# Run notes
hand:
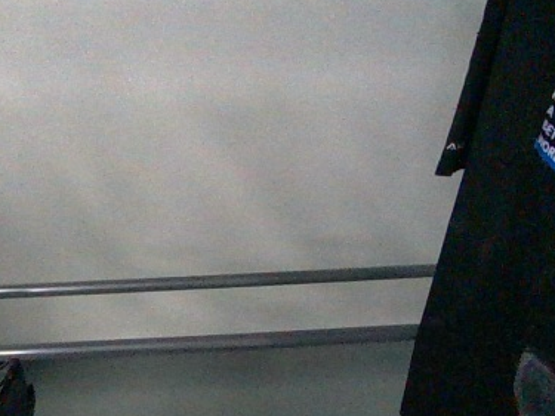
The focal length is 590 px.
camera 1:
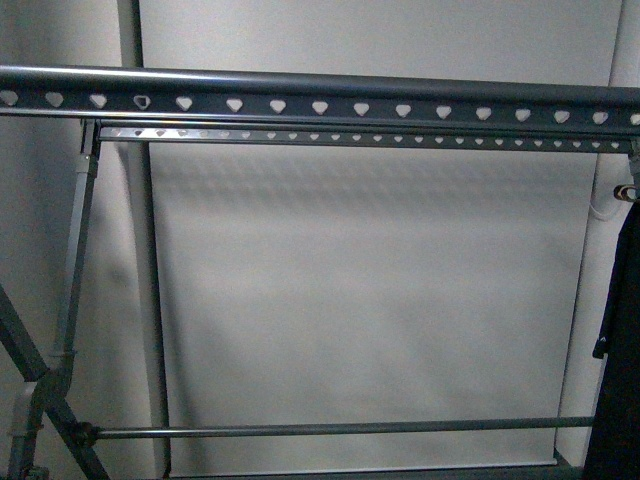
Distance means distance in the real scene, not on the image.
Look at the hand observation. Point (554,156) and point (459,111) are fourteen centimetres apart.
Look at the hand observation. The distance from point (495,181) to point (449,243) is ten centimetres.
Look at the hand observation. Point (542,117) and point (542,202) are nine centimetres apart.
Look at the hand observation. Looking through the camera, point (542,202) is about sixty-eight centimetres away.
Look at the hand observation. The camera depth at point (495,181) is seventy-two centimetres.
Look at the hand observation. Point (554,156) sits sixty-five centimetres from the camera.
